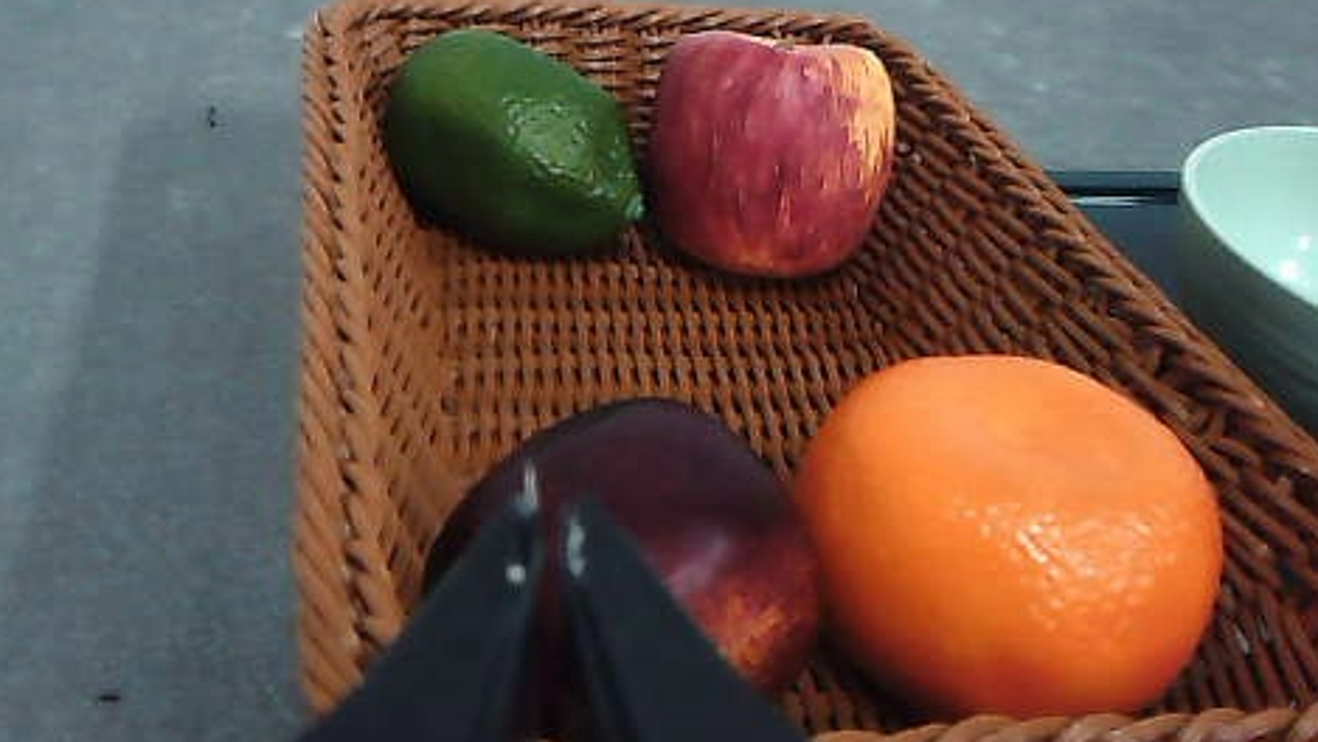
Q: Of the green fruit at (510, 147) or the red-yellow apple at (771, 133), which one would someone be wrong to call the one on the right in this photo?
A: the green fruit
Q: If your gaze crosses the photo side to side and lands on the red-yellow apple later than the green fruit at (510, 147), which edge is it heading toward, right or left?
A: right
